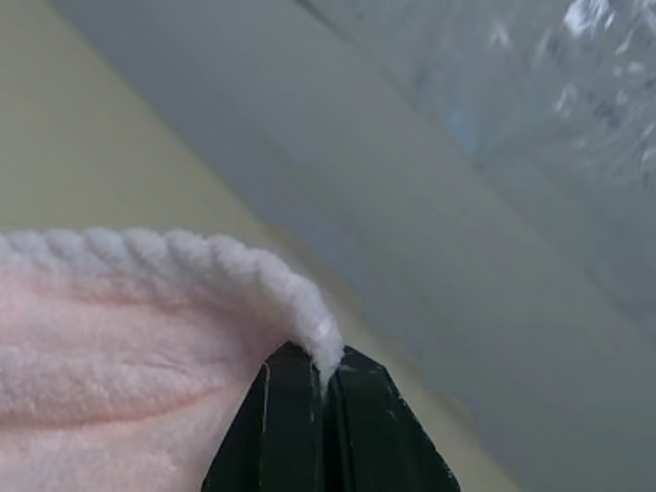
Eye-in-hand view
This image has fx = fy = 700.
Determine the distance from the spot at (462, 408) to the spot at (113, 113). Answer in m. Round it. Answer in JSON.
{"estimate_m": 0.8}

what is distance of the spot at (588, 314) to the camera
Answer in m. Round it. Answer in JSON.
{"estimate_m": 1.3}

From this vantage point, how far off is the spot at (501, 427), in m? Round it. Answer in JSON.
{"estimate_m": 1.3}

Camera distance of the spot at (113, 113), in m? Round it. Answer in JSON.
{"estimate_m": 0.8}

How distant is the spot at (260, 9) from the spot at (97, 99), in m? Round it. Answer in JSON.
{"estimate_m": 0.6}

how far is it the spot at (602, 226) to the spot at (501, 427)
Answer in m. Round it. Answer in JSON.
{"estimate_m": 0.4}

